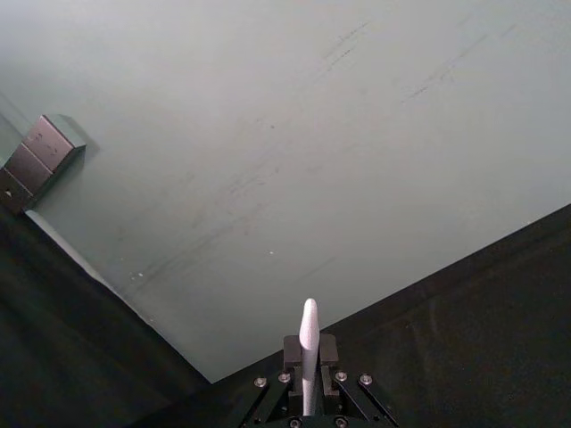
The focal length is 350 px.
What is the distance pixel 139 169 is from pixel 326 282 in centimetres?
48.3

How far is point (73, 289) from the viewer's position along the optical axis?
843 mm

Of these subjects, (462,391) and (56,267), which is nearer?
(462,391)

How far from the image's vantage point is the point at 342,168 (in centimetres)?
69.0

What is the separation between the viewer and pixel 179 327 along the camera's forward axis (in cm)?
92.8

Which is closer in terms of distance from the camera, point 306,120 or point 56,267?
point 306,120

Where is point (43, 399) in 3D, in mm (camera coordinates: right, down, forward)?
(-529, 404, 763)

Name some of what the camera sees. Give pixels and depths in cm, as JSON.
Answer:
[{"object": "handle", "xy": [310, 342], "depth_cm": 15.0}]

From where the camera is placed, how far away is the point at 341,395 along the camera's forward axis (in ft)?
0.435

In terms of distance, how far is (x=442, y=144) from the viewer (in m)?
0.642

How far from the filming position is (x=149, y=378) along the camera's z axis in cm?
89.3

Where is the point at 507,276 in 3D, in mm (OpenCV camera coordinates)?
(214, 60, 336)

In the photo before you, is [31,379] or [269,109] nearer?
[269,109]

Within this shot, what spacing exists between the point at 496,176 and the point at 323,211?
331mm

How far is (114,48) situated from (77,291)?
1.849ft

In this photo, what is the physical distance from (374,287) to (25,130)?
0.849 metres

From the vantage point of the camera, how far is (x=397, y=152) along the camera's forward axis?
0.661m

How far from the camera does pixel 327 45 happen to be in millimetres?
610
